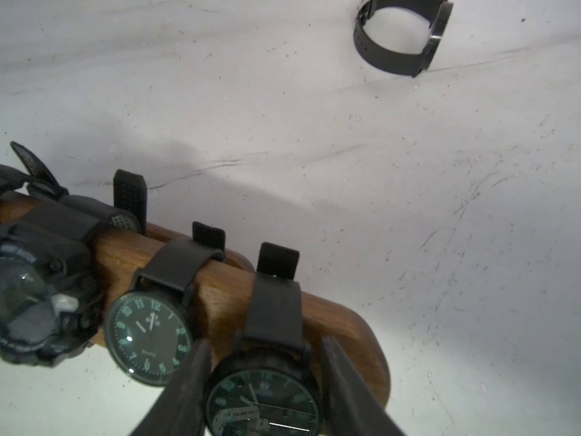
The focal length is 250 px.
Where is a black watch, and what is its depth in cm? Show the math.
Pixel: (150, 326)
Edges: (134, 274), (196, 317)
Size in the image = sqrt((196 - 134)^2 + (317 - 274)^2) = 75 px
True size: about 2.9 cm
Depth = focal length * true size / size in the image = 250 * 2.9 / 75 = 9.7 cm
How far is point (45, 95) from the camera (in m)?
0.222
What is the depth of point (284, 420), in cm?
7.7
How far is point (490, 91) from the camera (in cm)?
19.7
